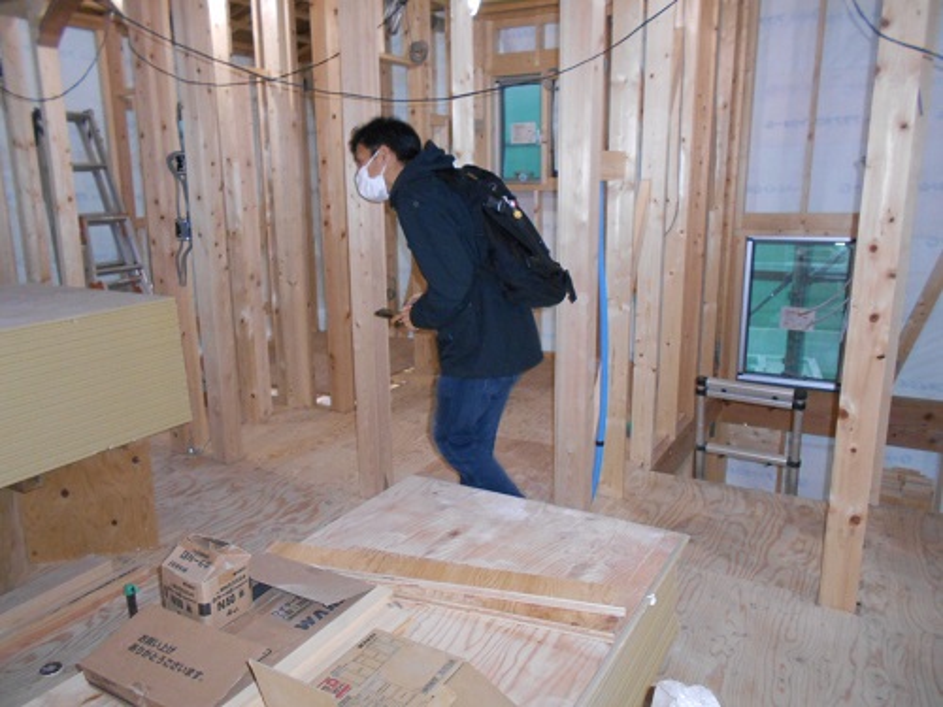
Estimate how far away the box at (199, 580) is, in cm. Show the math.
Opposite edges: (158, 582), (251, 582)
Real size ≈ 20.6 cm
Apparent size = 251 - 158 = 93 px
Focal length ≈ 710 px
Distance = focal length · real size / apparent size = 710 · 20.6 / 93 = 157.3 cm
